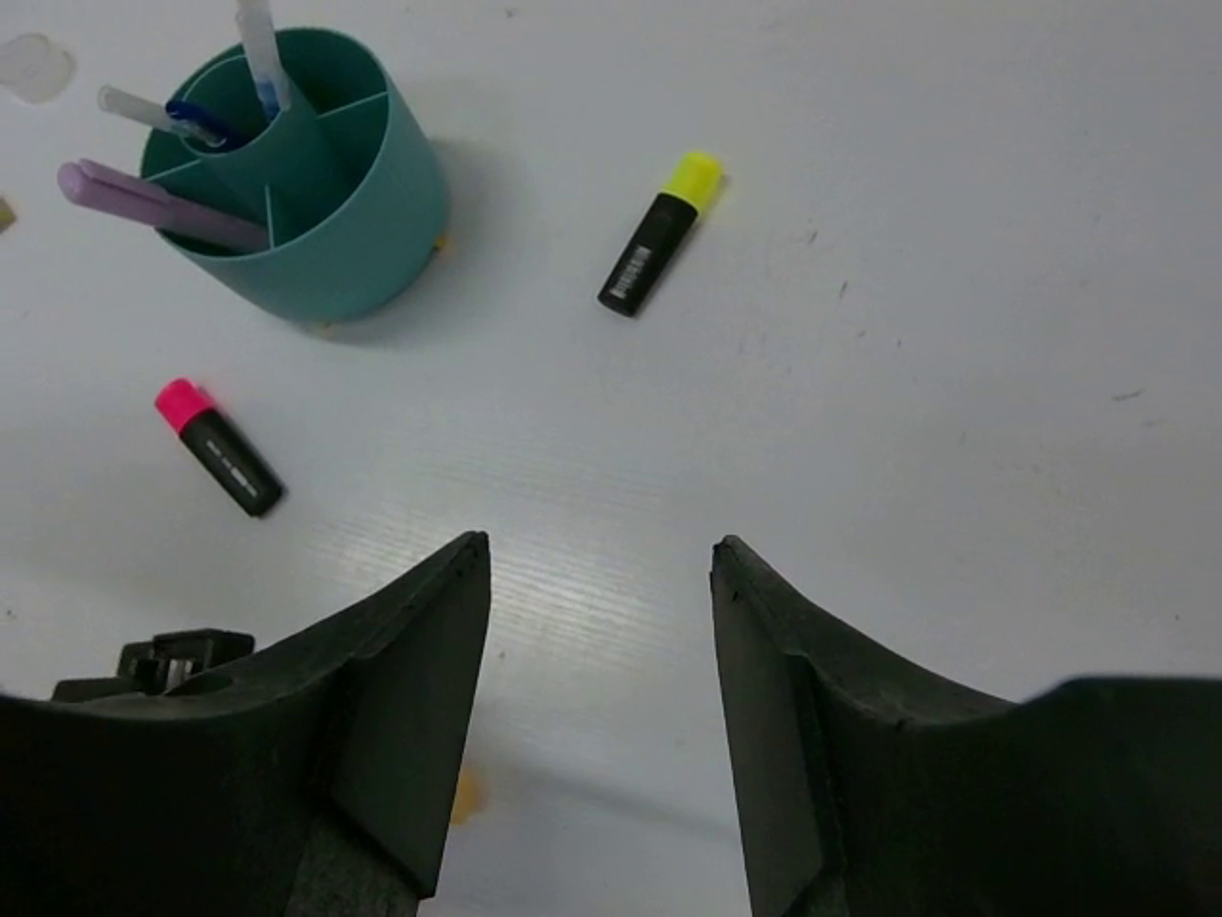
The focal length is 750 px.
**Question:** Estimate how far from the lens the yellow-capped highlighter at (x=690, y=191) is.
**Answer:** ~42.9 cm.

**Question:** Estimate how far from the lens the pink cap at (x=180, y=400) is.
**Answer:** ~44.9 cm.

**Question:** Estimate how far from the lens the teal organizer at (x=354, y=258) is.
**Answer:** ~39.9 cm.

